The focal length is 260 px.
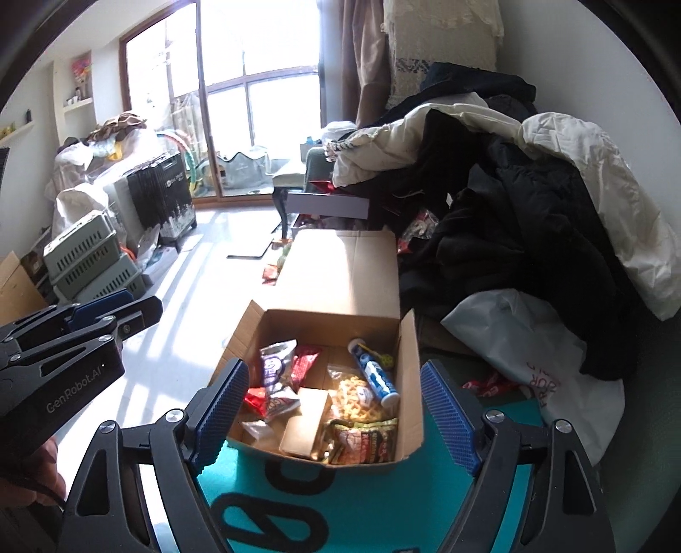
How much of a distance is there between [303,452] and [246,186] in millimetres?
2560

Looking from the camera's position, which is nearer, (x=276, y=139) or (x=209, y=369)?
(x=209, y=369)

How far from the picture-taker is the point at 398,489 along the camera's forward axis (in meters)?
0.281

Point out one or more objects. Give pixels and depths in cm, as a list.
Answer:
- red wrapper (490,385): 37.7 cm
- cardboard box (409,383): 31.4 cm
- teal mat (273,489): 28.3 cm

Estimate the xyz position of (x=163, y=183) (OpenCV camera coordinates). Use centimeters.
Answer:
(-111.2, -68.5, 131.3)

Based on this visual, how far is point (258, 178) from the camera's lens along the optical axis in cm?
237.7

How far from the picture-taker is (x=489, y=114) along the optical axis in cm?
37.5

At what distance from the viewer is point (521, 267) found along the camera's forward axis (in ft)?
0.994

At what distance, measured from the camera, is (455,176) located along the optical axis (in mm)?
426

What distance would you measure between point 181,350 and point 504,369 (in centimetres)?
112.6

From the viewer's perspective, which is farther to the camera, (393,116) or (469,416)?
(393,116)

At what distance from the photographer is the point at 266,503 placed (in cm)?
26.5

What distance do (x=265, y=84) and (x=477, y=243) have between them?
2885 millimetres

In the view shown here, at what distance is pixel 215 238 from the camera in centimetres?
165.5

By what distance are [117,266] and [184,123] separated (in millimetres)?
2257

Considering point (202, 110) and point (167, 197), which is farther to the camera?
point (202, 110)

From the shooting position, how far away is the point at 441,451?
0.317 meters

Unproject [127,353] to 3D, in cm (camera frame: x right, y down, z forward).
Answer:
(-98.5, 30.0, 92.2)
